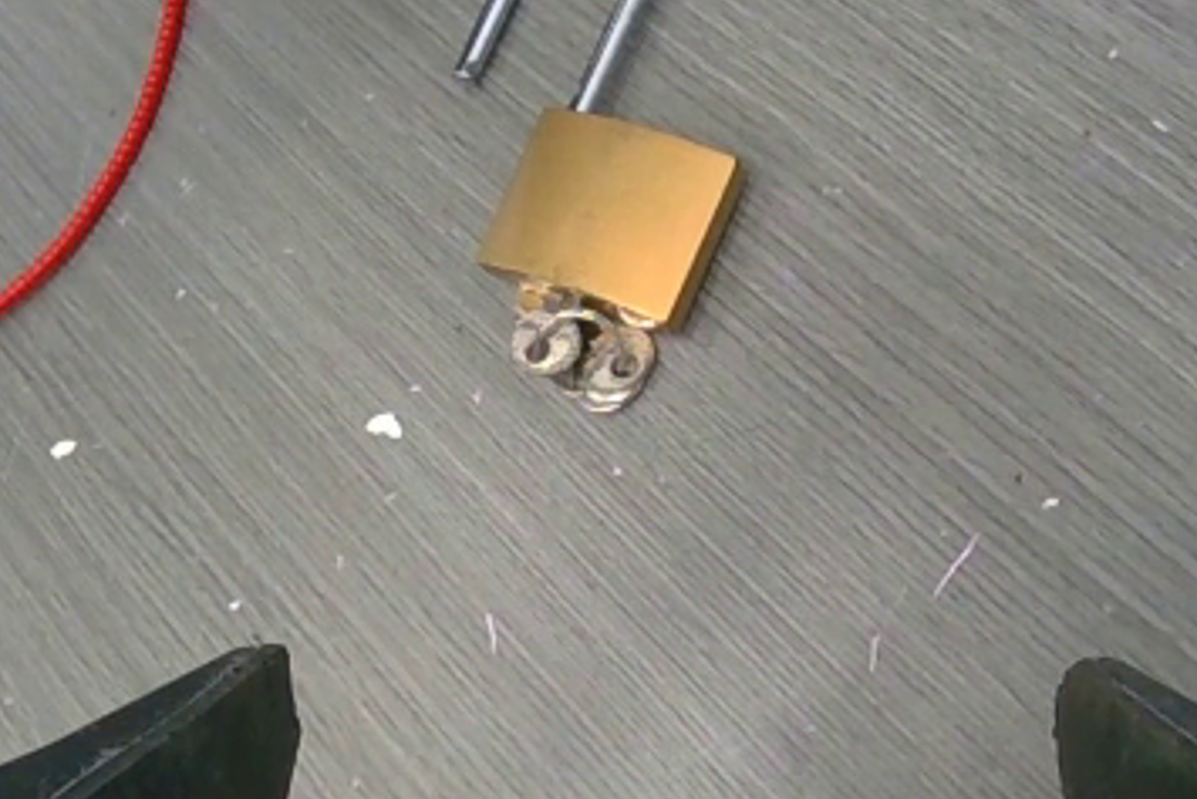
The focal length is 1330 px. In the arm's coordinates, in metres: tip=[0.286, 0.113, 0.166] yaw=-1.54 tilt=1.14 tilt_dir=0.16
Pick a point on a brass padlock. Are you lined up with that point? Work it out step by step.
Brass padlock: at (615, 214)
Spot straight below the gripper: (872, 769)
Offset right in the image ≈ -0.054 m
Offset up in the image ≈ 0.133 m
Image right, in the arm's axes = (cos(yaw), sin(yaw)) = (cos(-1.54), sin(-1.54)) = (0.031, -1.000)
Image up, in the arm's axes = (-sin(yaw), cos(yaw)) = (1.000, 0.031)
Move = offset right × image right + offset up × image up = -0.054 × (0.031, -1.000) + 0.133 × (1.000, 0.031) = (0.131, 0.058) m
New position = tip + move = (0.286, 0.113) + (0.131, 0.058) = (0.417, 0.171) m
Distance to move = √(0.131² + 0.058²) = 0.143 m
Lined up (within 0.02 m)? 0.143 ≥ 0.02, so no
